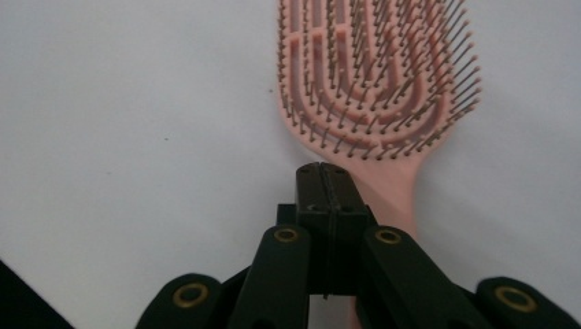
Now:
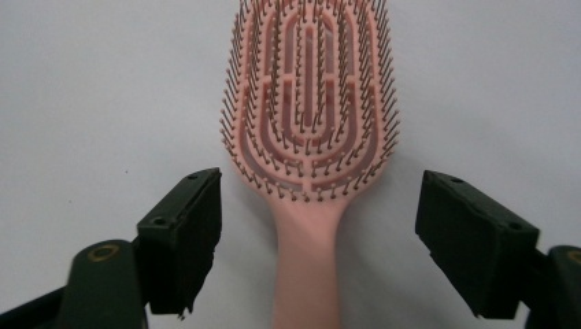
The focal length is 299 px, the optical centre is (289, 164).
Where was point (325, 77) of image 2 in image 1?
[382, 27]
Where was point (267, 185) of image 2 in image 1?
[332, 145]
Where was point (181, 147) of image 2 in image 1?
[224, 110]
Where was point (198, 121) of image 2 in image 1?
[240, 81]
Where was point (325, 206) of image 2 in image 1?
[399, 164]
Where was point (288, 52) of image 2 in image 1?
[338, 1]
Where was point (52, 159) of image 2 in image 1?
[85, 129]
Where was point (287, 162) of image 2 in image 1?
[350, 119]
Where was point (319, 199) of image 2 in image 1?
[392, 157]
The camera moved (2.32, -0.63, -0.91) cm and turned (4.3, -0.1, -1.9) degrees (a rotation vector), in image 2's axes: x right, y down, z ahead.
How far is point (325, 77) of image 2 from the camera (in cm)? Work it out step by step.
Same point in image 1: (382, 27)
Lens distortion: small
Without the rotation = (382, 27) rotated by (-4.3, 0.1, 1.9) degrees = (384, 56)
Parallax in x = 384 − 325 = 59 px
Pixels from centre = 384 − 289 = 95 px
Depth = (focal length × move right − pixels from centre × move ahead) ÷ parallax = (299 × 2.32 − 95 × (-0.91)) ÷ 59 = (693.68 − (-86.45)) ÷ 59 = 780.13 ÷ 59 = 13.2 cm
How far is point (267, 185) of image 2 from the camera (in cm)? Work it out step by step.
Same point in image 1: (332, 145)
Lens distortion: small
Without the rotation = (332, 145) rotated by (-4.3, 0.1, 1.9) degrees = (333, 169)
Parallax in x = 333 − 267 = 66 px
Pixels from centre = 333 − 289 = 44 px
Depth = (focal length × move right − pixels from centre × move ahead) ÷ parallax = (299 × 2.32 − 44 × (-0.91)) ÷ 66 = (693.68 − (-40.04)) ÷ 66 = 733.72 ÷ 66 = 11.1 cm
